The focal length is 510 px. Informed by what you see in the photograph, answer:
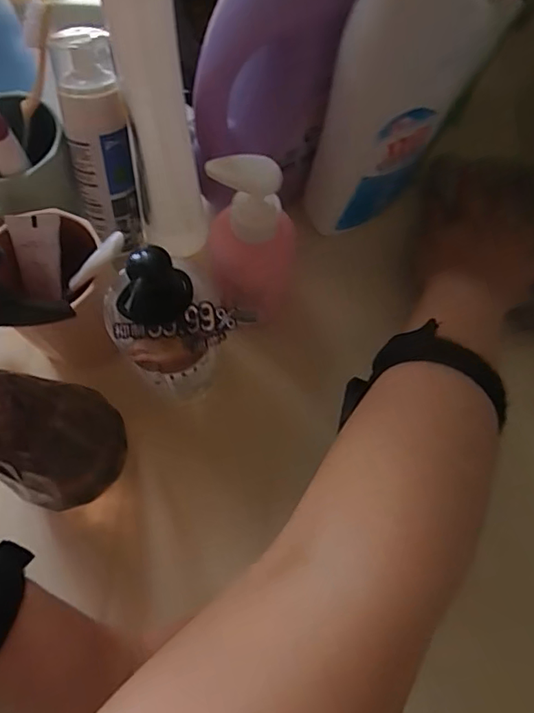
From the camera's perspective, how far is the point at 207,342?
0.960 ft

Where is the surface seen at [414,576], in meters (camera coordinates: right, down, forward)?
(0.050, 0.076, 0.183)

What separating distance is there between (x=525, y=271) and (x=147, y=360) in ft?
1.022

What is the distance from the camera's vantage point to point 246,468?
0.377 meters

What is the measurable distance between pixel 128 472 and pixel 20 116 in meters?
0.278

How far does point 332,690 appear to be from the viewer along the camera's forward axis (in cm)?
15.6

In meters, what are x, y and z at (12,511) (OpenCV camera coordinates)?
(-0.189, 0.115, 0.366)

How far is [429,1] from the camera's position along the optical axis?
10.17 inches

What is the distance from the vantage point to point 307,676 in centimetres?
15.8

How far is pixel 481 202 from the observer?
43.9 cm

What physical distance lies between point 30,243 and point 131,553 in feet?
0.746

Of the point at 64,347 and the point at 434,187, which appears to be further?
the point at 434,187

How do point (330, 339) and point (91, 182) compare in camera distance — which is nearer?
point (91, 182)

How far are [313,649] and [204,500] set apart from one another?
0.217 metres

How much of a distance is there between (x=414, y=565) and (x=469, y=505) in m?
0.046

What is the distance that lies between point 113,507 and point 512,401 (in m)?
0.330

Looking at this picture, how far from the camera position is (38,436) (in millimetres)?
325

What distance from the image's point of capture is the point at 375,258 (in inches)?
16.78

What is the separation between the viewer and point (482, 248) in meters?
0.416

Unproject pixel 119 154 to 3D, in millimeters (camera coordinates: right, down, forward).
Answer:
(-108, -147, 355)

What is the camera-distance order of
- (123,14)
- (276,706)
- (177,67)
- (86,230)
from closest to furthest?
(276,706) → (123,14) → (177,67) → (86,230)

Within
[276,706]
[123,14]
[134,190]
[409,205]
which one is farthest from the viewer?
[409,205]

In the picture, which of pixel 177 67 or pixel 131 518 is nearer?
pixel 177 67
